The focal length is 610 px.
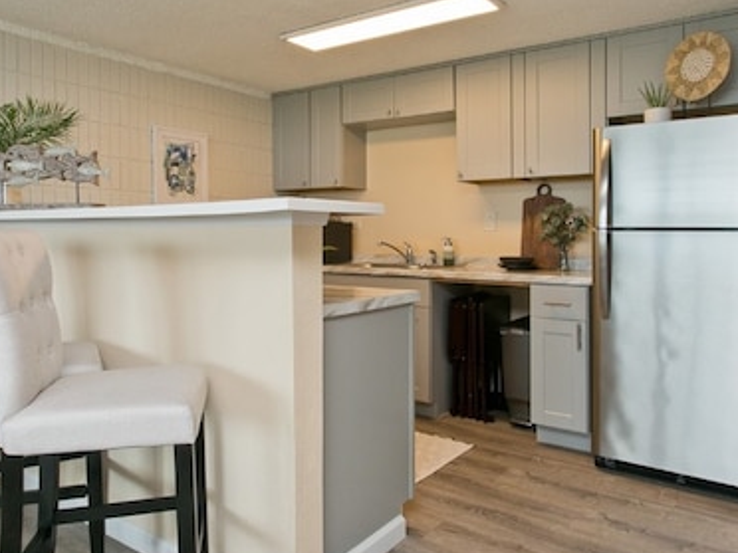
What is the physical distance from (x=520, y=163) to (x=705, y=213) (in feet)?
4.37

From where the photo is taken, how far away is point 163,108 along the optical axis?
4.06m

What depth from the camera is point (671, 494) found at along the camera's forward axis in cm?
276

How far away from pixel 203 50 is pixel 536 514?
10.3ft

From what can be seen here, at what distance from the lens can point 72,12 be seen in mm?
3014

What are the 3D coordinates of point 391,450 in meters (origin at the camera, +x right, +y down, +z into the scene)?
(0.08, 0.62, 2.24)

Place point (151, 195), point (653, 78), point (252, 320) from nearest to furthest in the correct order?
point (252, 320), point (653, 78), point (151, 195)

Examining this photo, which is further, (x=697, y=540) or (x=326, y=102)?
(x=326, y=102)

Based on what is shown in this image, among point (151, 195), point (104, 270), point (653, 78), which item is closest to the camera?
point (104, 270)

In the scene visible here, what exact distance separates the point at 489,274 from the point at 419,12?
1.54 metres

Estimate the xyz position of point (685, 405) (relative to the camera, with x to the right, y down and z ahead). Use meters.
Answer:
(1.40, 0.57, 2.77)

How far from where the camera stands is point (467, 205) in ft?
14.4

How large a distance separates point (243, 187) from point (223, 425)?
309cm

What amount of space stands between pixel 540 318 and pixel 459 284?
28.7 inches

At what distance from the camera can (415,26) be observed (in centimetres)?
306

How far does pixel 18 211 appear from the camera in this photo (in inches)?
87.6

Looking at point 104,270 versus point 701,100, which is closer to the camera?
point 104,270

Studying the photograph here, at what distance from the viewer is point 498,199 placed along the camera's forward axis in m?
4.26

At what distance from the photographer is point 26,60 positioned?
3278 mm

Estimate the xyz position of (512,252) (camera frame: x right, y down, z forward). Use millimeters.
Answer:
(981, -170, 4197)

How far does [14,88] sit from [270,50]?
4.75 ft

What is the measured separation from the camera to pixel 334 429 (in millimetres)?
1961

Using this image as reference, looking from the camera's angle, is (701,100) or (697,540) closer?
(697,540)
